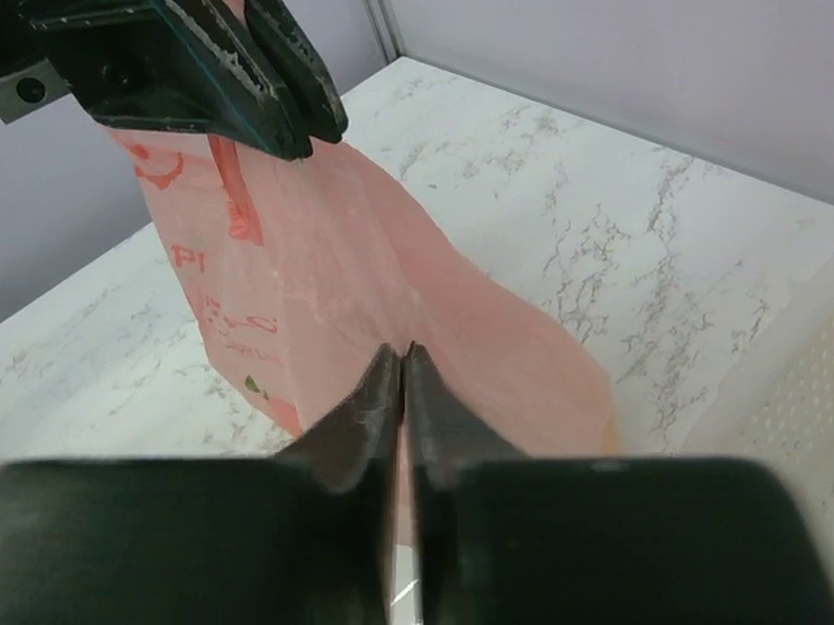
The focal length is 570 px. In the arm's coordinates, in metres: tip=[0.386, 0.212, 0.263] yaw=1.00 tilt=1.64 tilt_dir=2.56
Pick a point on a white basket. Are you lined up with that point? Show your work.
White basket: at (792, 408)
Where the gripper would land, going straight down: (521, 611)
Gap right in the image ≈ 0.157 m
Gap up in the image ≈ 0.064 m
Image right, in the arm's axes = (cos(yaw), sin(yaw)) = (cos(1.00), sin(1.00)) = (0.540, 0.841)
Image up, in the arm's axes = (-sin(yaw), cos(yaw)) = (-0.841, 0.540)
Move = gap right × image right + gap up × image up = 0.157 × (0.540, 0.841) + 0.064 × (-0.841, 0.540) = (0.031, 0.167) m
Target = tip + move = (0.386, 0.212) + (0.031, 0.167) = (0.417, 0.379) m
Length of the move = √(0.031² + 0.167²) = 0.170 m
Lined up (within 0.02 m)? 0.170 ≥ 0.02, so no
